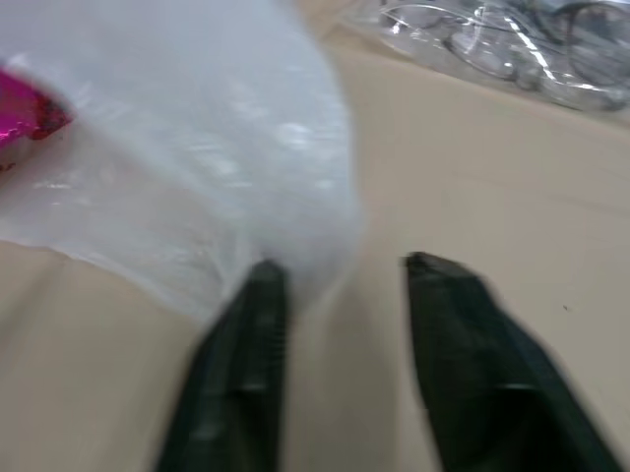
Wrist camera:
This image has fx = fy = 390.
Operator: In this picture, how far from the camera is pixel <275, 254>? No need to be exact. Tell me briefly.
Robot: Estimated at 97 millimeters.
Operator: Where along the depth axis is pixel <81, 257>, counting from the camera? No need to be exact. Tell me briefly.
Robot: Roughly 106 millimeters.
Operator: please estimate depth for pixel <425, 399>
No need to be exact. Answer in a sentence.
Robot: I'd estimate 78 millimeters.
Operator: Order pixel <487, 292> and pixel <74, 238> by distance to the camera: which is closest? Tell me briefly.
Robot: Should be pixel <487, 292>.
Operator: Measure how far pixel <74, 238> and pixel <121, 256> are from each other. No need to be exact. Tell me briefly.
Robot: approx 15 millimeters
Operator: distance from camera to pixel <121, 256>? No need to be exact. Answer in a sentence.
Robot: Pixel <121, 256> sits about 105 millimeters away.
